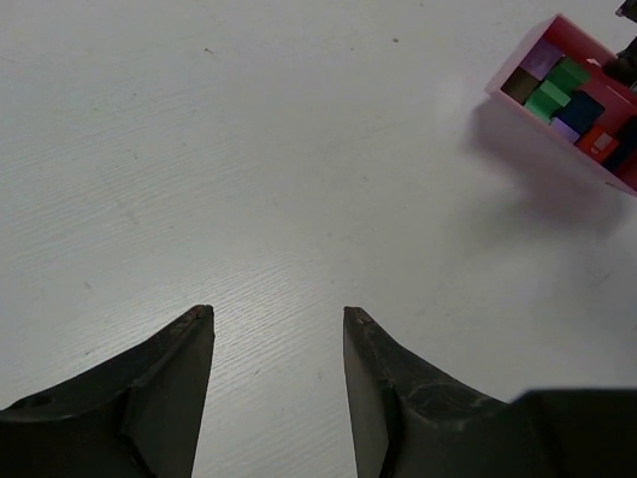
1. Camera-to-surface at (582, 277) range in cm?
45.7 cm
2. Estimate the distance between the camera and the surface at (282, 105). [cm]
46.0 cm
3. i need the depth for the surface at (337, 206)
[cm]
42.7 cm
4. In this picture, how far from the camera is the surface at (596, 365) in cm?
42.0 cm
